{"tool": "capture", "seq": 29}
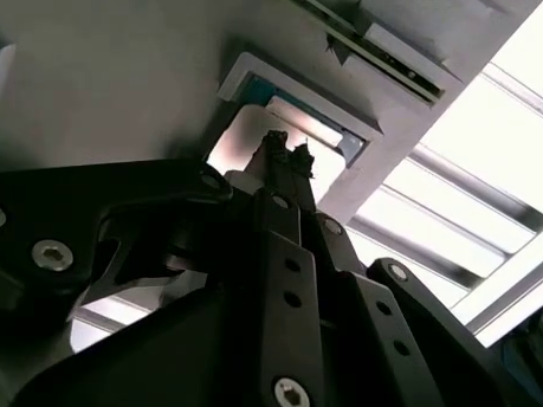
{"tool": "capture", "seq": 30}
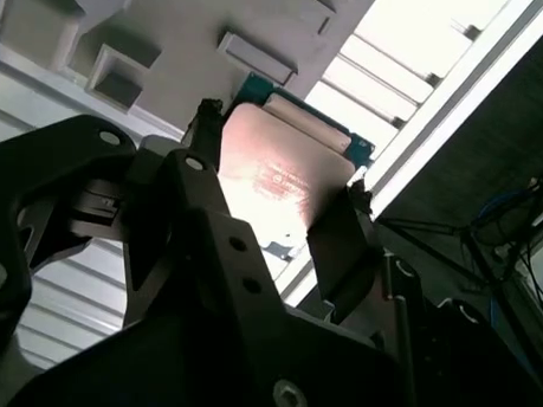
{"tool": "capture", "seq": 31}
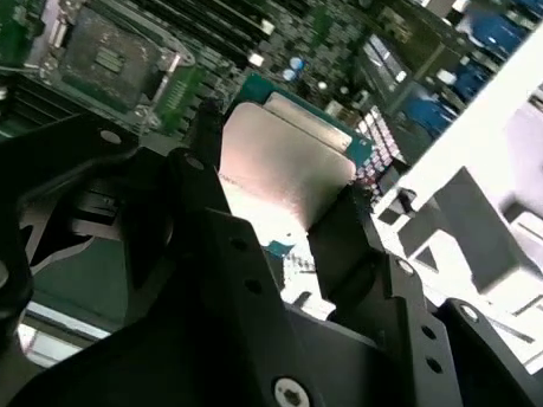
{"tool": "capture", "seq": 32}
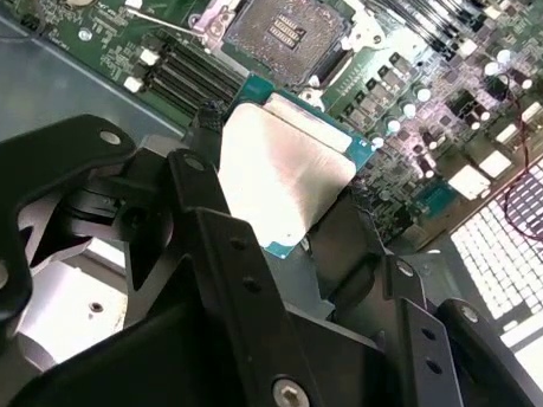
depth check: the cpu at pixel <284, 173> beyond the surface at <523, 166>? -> Nope
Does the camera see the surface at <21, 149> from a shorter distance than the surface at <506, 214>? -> Yep
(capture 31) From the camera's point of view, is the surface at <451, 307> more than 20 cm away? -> Nope
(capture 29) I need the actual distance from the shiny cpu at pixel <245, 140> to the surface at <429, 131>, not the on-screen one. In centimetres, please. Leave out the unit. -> 7.3
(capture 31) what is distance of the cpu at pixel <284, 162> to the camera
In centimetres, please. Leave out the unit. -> 14.2
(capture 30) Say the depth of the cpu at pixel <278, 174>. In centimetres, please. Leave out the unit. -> 14.5
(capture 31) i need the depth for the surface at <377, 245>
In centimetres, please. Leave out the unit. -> 13.0
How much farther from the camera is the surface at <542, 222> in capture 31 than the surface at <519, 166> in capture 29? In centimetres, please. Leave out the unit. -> 21.1
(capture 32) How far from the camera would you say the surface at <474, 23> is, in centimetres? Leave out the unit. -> 26.9
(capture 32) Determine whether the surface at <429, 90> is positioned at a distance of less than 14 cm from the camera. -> Nope
